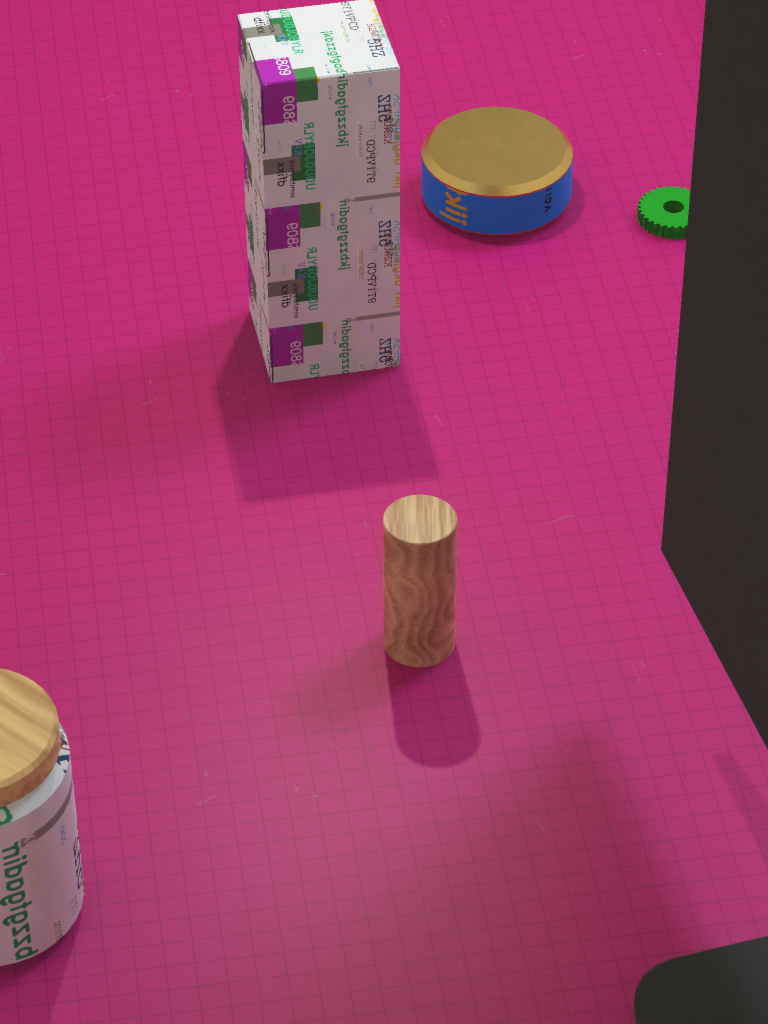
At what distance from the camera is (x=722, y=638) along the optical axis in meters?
1.300

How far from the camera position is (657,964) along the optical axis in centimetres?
126.7

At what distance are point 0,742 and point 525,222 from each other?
55.6 centimetres

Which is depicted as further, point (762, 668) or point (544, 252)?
point (544, 252)

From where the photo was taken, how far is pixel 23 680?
1.247 m

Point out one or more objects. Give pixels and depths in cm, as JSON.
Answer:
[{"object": "gear", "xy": [661, 209], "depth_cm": 166.8}, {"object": "can", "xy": [496, 171], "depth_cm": 165.0}]

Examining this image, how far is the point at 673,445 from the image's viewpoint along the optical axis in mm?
1315

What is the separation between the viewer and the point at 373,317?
61.12 inches

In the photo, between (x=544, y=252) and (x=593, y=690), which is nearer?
(x=593, y=690)

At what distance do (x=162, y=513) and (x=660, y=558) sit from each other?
0.250 metres

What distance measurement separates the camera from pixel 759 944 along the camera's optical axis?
50.11 inches

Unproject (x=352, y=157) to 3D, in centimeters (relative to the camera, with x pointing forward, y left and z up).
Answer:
(148.2, 1.6, 17.6)

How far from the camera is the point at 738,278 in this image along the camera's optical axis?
1191 millimetres

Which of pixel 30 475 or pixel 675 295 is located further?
pixel 675 295

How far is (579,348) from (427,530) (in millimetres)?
259

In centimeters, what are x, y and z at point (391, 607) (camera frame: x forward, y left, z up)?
(139.3, -0.4, -4.5)

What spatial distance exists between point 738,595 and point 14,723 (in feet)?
1.018

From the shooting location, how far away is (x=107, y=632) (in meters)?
1.430
